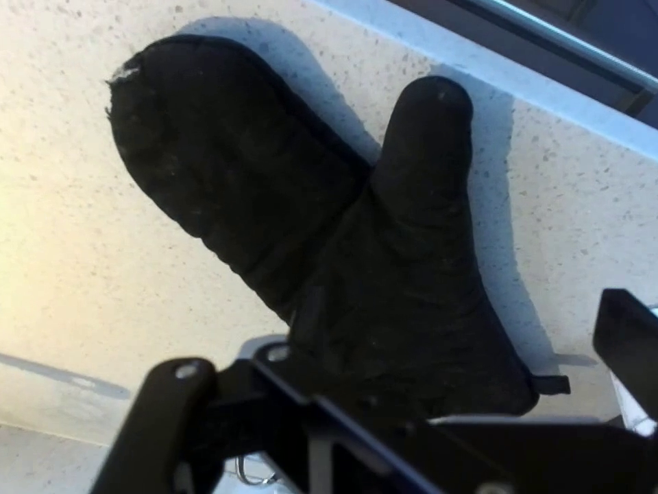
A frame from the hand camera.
* **the spot at [286, 100] depth (from camera):** 24 cm
* **the spot at [329, 276] depth from viewpoint:** 30 cm
* **farther one between the spot at [488, 453] and the spot at [433, 315]:** the spot at [433, 315]
* **viewer distance to the spot at [624, 458]:** 8 cm
* **viewer distance to the spot at [126, 440]:** 9 cm
* **the spot at [478, 204] camera depth:** 30 cm
* **d(the spot at [329, 276], the spot at [624, 458]):** 22 cm
